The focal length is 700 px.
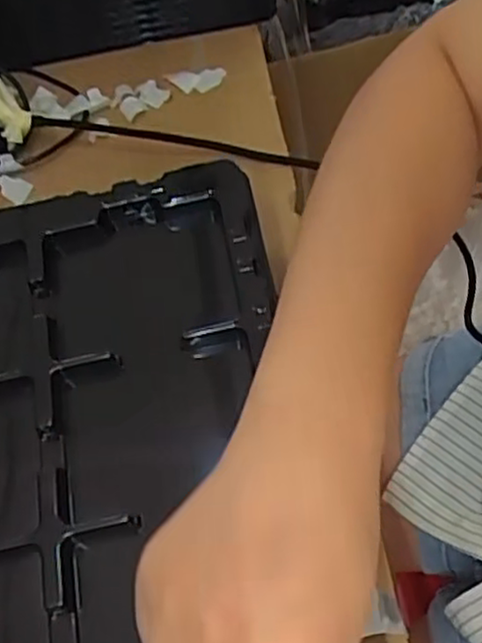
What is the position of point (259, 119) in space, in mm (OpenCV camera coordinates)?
(16, -144, 519)

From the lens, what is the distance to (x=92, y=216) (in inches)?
15.28

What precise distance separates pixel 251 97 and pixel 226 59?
47 millimetres

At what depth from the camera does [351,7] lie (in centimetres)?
142.5

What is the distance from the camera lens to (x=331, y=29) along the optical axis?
1.41 meters

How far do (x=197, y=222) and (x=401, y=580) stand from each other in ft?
1.16

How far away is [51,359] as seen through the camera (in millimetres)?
349

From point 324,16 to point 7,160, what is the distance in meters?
1.09

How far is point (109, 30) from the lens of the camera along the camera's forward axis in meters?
0.56

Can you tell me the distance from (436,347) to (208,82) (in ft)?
0.90

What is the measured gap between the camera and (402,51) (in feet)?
1.13

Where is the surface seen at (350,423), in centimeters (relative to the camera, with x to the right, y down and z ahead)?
(4.0, 3.7, 24.5)

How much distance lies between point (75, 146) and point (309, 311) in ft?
1.02

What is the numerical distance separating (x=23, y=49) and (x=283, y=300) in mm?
371

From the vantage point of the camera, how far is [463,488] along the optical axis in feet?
1.59

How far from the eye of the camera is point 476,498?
477 mm

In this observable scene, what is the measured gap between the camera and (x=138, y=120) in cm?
53.4

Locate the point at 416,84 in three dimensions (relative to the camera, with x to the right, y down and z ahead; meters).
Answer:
(0.081, -0.106, 0.322)
